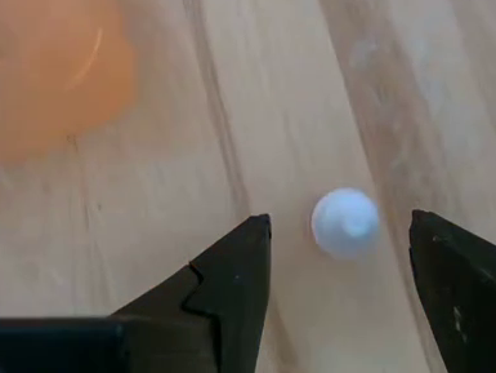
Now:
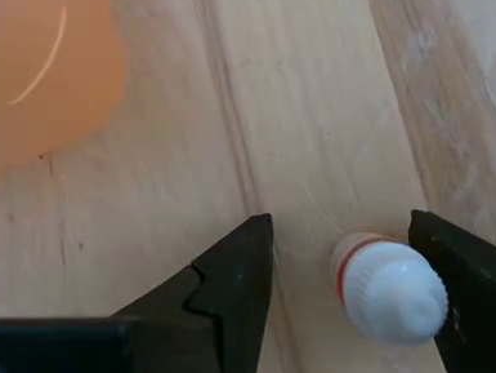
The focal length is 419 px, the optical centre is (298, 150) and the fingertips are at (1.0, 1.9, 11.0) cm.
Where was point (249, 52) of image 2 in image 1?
[232, 61]
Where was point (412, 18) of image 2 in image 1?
[358, 27]
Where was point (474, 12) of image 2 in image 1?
[407, 21]
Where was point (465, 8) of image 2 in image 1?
[400, 18]
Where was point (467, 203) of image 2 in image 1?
[402, 170]
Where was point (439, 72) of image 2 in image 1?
[380, 69]
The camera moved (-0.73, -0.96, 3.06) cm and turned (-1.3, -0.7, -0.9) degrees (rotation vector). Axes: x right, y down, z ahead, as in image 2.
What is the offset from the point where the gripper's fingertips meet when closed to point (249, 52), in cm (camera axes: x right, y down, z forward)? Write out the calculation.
Match in image 1: (232, 61)
Lens distortion: small
Without the rotation = (232, 61) rotated by (1.3, 0.7, 0.9) degrees = (238, 50)
Parallax in x = 238 − 249 = -11 px
Pixels from centre = 238 − 298 = -60 px
Depth = (focal length × move right − pixels from centre × move ahead) / parallax = (419 × (-0.73) − (-60) × 3.06) / (-11) = (-305.87 − (-183.6)) / (-11) = -122.27 / (-11) = 11.1 cm
Right of the camera = (x − centre x) × depth / focal length = (249 − 298) × 11.1 / 419 = -1.3 cm
Down from the camera = (y − centre y) × depth / focal length = (52 − 150) × 11.1 / 419 = -2.6 cm
Offset = (right, down, depth) − fingertips = (-1.3, -2.6, 11.1) − (1.0, 1.9, 11.0) = (-2.3, -4.5, 0.1) cm
Between the fingers? no
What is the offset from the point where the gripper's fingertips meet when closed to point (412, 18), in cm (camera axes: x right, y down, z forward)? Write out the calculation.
Match in image 1: (358, 27)
Lens distortion: small
Without the rotation = (358, 27) rotated by (1.3, 0.7, 0.9) degrees = (366, 17)
Parallax in x = 366 − 412 = -46 px
Pixels from centre = 366 − 298 = 68 px
Depth = (focal length × move right − pixels from centre × move ahead) / parallax = (419 × (-0.73) − 68 × 3.06) / (-46) = (-305.87 − 208.08) / (-46) = -513.95 / (-46) = 11.2 cm
Right of the camera = (x − centre x) × depth / focal length = (412 − 298) × 11.2 / 419 = 3.0 cm
Down from the camera = (y − centre y) × depth / focal length = (18 − 150) × 11.2 / 419 = -3.5 cm
Offset = (right, down, depth) − fingertips = (3.0, -3.5, 11.2) − (1.0, 1.9, 11.0) = (2.0, -5.4, 0.2) cm
Between the fingers? no
